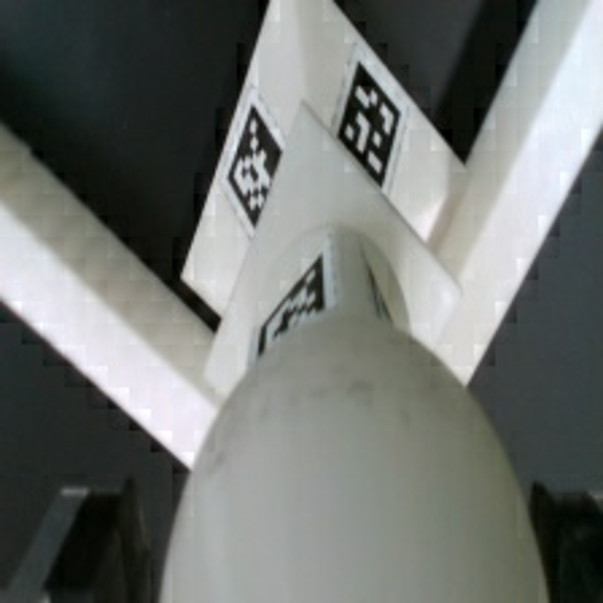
Query: Camera distance of the point at (130,340)?
Result: In this image, the depth of the point at (130,340) is roughly 167 mm.
Query: Work out how far the point at (71,485) is from the camera's viewpoint.
Result: The point at (71,485) sits 209 mm from the camera.
Query: What's the range from the camera to the point at (33,410)?
Result: The point at (33,410) lies at roughly 199 mm from the camera.
Query: depth check: the point at (197,388) vs the point at (520,547), which is farther
Result: Of the point at (197,388) and the point at (520,547), the one sitting further away is the point at (197,388).
Query: Give the depth of the point at (332,28) relative to the camera.
Result: The estimated depth of the point at (332,28) from the camera is 156 mm.
Query: Estimate depth: the point at (133,141).
Result: The point at (133,141) has a depth from the camera of 173 mm.
Query: Any idea how far the point at (71,485) is from the point at (520,547)?
Result: The distance of the point at (71,485) from the point at (520,547) is about 212 mm.
